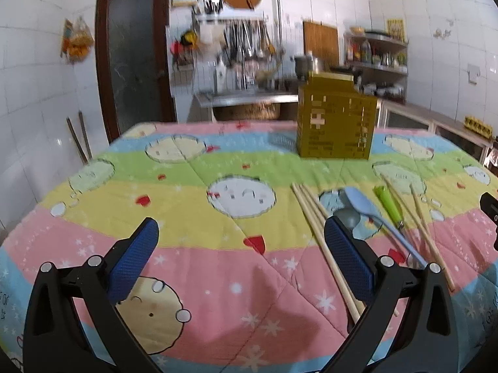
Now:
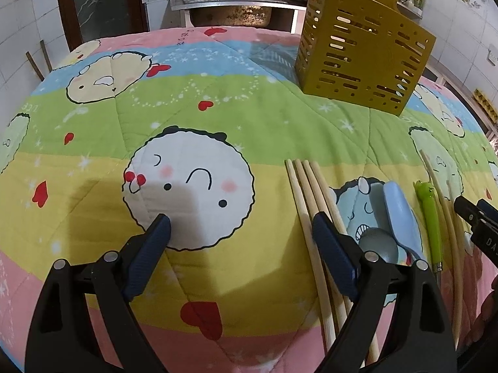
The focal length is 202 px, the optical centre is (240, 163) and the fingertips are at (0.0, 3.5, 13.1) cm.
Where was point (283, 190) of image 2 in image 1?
[290, 196]
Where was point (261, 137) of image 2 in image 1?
[277, 178]
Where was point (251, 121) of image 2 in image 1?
[271, 172]
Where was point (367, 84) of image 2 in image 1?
[338, 144]
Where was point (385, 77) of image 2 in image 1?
[348, 137]
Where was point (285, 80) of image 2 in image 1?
[289, 152]
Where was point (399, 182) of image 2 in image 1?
[360, 189]
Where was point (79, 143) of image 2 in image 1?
[171, 179]
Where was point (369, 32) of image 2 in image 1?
[332, 113]
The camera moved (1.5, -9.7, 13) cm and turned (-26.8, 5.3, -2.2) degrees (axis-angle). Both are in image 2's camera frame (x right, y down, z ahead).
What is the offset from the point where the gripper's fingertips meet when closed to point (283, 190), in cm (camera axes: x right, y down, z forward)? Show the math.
Same point in image 1: (290, 196)
Lens distortion: small
Without the rotation = (290, 196) rotated by (26.8, -5.3, 2.2) degrees = (272, 101)
Parallax in y = 101 - 190 = -89 px
Pixels from centre = 101 - 163 = -62 px
Depth = (focal length · move down - pixels from centre · move ahead) / parallax = (202 · (-9.7) - (-62) · 13) / (-89) = (-1959.4 - (-806)) / (-89) = -1153.4 / (-89) = 13.0 cm
Right of the camera ≈ 2.9 cm
Down from the camera ≈ 1.8 cm
From the fingertips = (right, down, depth) - fingertips = (2.9, 1.8, 13.0) - (0.0, 3.5, 13.1) = (2.9, -1.7, -0.1) cm
Between the fingers? maybe
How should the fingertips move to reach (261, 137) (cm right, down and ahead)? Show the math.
Same point in image 1: (277, 178)
Lens distortion: small
Without the rotation = (277, 178) rotated by (26.8, -5.3, 2.2) degrees = (261, 81)
Parallax in y = 81 - 137 = -56 px
Pixels from centre = 81 - 163 = -82 px
Depth = (focal length · move down - pixels from centre · move ahead) / parallax = (202 · (-9.7) - (-82) · 13) / (-56) = (-1959.4 - (-1066)) / (-56) = -893.4 / (-56) = 16.0 cm
Right of the camera = (x - centre x) · depth / focal length = (261 - 240) · 16.0 / 202 = 1.7 cm
Down from the camera = (y - centre y) · depth / focal length = (137 - 163) · 16.0 / 202 = -2.1 cm
From the fingertips = (right, down, depth) - fingertips = (1.7, -2.1, 16.0) - (0.0, 3.5, 13.1) = (1.7, -5.6, 2.9) cm
Between the fingers? no
